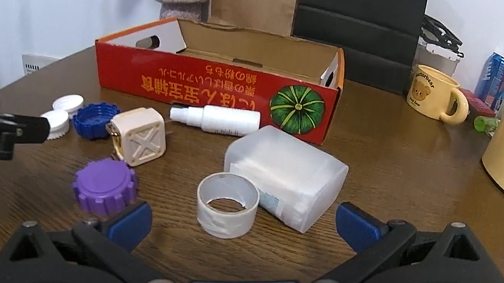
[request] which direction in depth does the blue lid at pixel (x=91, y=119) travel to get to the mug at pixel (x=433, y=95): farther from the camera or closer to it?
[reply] farther
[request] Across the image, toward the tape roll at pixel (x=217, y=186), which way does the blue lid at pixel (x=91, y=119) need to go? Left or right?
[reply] right
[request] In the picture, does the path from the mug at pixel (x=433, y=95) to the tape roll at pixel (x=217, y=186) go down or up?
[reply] down
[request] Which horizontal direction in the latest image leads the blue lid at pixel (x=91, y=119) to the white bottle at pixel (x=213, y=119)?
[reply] right
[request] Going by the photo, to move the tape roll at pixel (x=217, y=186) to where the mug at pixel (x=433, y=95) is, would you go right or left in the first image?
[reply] right
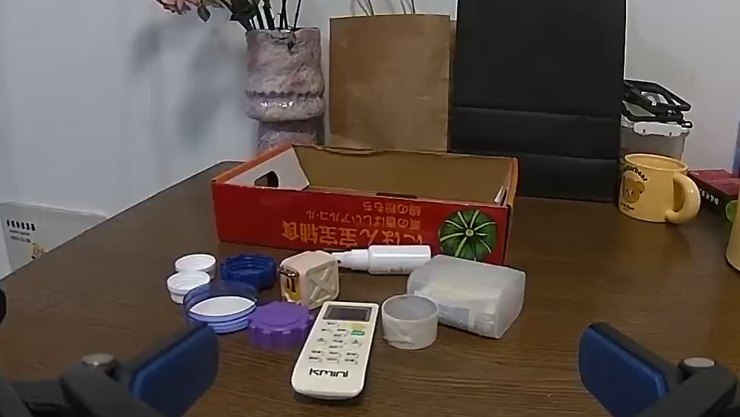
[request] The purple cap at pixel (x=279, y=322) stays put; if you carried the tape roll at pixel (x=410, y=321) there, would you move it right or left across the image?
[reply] left
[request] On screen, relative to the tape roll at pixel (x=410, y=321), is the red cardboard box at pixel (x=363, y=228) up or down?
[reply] up
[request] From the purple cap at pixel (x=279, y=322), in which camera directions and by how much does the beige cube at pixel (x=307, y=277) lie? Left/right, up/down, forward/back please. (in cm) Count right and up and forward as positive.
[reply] [+1.5, +3.0, +4.6]
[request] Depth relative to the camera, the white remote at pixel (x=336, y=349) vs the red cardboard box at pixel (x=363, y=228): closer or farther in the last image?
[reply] closer
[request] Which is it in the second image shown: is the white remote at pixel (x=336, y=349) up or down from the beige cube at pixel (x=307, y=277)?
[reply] down
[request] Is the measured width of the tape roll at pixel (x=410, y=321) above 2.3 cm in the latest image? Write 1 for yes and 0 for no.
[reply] 1
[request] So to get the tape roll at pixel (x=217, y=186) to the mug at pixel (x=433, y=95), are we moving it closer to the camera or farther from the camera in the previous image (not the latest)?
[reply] farther
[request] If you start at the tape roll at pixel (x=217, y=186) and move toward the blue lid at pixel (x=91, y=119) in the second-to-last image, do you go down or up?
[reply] up
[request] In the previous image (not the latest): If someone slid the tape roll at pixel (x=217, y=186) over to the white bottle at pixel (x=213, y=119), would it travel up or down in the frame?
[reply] up
